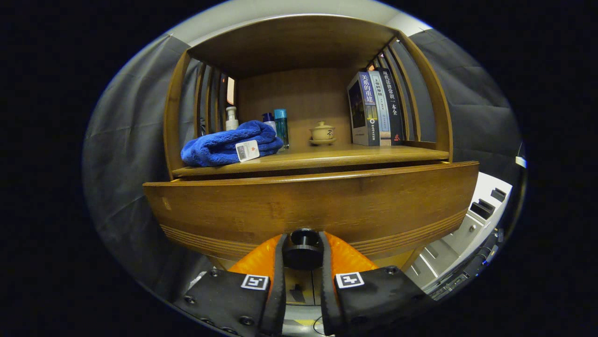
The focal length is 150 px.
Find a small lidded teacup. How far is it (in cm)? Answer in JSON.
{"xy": [322, 132], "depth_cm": 46.8}
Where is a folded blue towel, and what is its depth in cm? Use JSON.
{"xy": [228, 144], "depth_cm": 23.5}
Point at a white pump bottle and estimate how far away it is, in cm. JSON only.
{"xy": [231, 118], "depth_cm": 45.3}
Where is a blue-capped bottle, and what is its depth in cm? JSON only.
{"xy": [281, 126], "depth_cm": 46.3}
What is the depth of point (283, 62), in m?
0.423
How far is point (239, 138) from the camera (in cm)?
24.9
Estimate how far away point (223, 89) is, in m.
0.413
